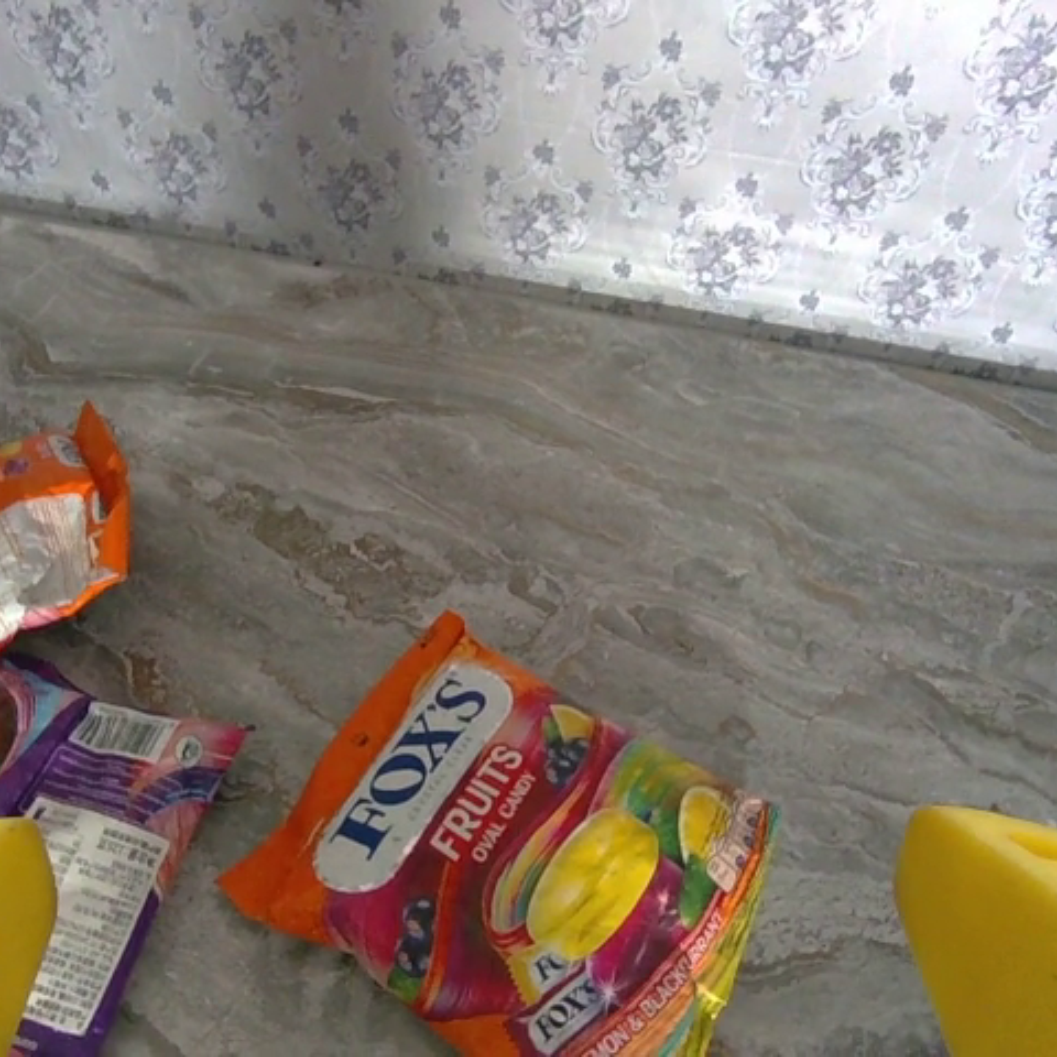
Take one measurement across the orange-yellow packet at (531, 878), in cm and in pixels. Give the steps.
Physical size ≈ 15.9 cm
Opposite edges: (325, 755), (727, 995)
Apparent size = √((727 - 325)² + (995 - 755)²) = 468 px
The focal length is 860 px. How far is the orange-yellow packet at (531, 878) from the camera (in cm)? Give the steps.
Depth = focal length × physical size / apparent size = 860 × 15.9 / 468 = 29.2 cm
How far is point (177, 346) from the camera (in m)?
0.485
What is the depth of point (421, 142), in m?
0.501
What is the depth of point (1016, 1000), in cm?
7.6
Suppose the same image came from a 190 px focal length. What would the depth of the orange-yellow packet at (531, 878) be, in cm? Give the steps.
Depth = focal length × physical size / apparent size = 190 × 15.9 / 468 = 6.5 cm
